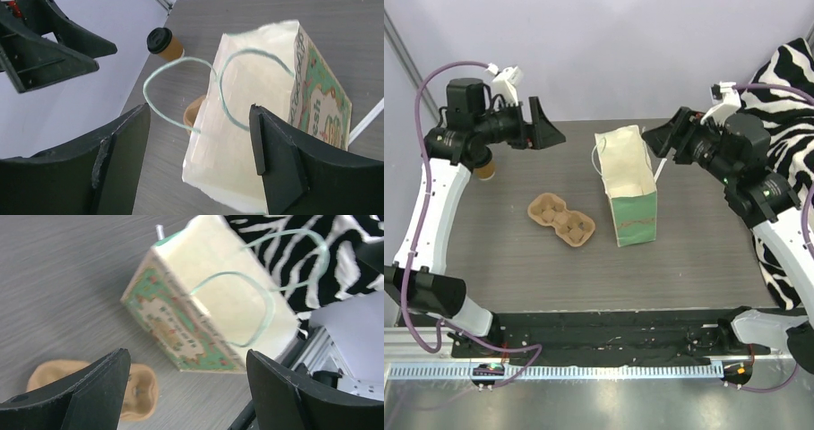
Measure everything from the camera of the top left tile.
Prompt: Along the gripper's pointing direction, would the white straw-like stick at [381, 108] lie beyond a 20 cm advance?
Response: No

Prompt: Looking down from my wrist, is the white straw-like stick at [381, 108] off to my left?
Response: No

